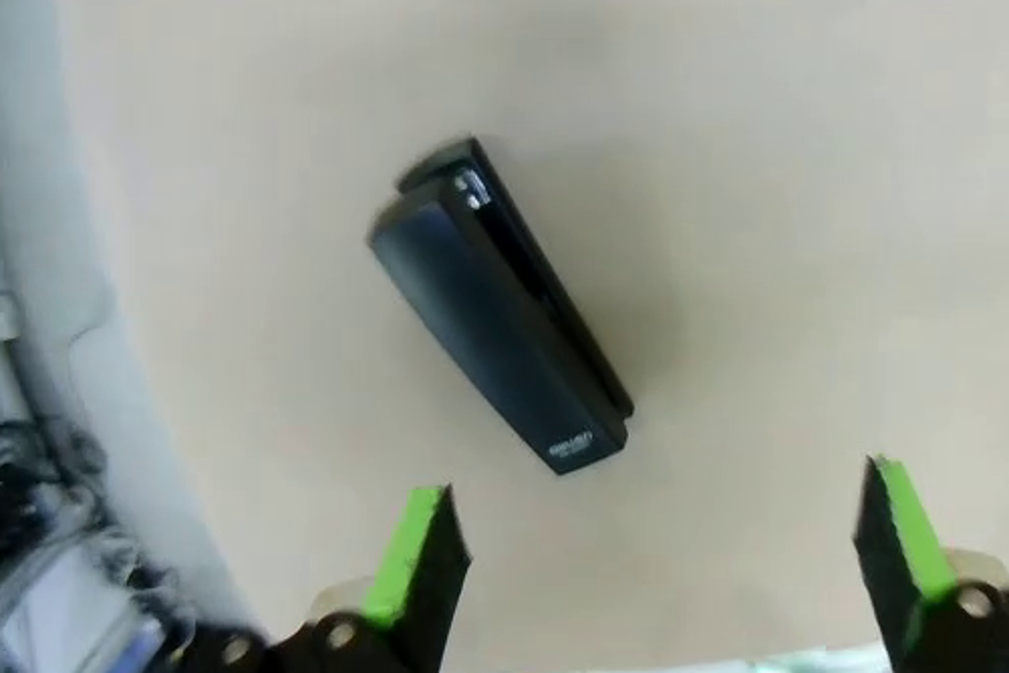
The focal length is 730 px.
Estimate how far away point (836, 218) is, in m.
0.252
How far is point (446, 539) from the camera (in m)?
0.125
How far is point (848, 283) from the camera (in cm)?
25.9
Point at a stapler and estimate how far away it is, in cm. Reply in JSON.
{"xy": [502, 309], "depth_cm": 21.7}
